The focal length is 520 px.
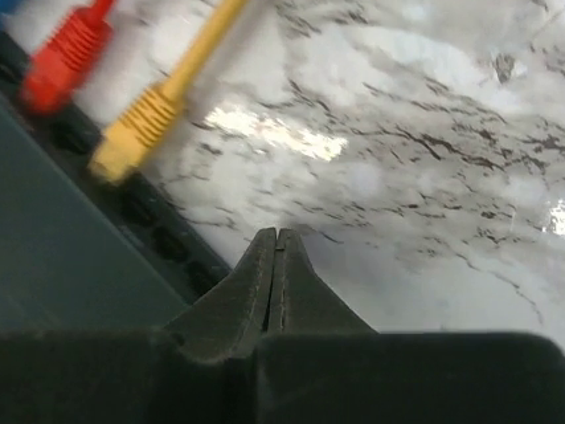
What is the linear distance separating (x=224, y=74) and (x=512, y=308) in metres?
0.102

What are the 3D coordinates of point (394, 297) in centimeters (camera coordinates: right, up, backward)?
(3.3, -2.5, -15.3)

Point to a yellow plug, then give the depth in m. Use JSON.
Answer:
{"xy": [135, 137], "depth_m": 0.141}

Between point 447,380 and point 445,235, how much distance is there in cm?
11.3

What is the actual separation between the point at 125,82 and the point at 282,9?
0.055m

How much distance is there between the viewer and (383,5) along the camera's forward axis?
0.124 metres

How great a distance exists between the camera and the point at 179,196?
0.541 feet

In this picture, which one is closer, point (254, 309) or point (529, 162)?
point (254, 309)

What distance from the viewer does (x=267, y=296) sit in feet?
0.319

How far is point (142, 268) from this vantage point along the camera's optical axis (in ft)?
0.479

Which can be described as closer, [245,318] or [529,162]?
[245,318]

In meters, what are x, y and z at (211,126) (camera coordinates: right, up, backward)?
(-0.021, 0.025, -0.152)

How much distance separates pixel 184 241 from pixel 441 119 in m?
0.083

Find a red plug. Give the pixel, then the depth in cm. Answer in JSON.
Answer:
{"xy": [65, 64], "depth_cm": 14.0}

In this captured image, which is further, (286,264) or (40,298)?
(40,298)

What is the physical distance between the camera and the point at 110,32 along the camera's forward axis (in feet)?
0.457

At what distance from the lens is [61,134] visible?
153mm

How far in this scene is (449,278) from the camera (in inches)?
5.70

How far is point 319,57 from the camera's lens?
0.134 meters
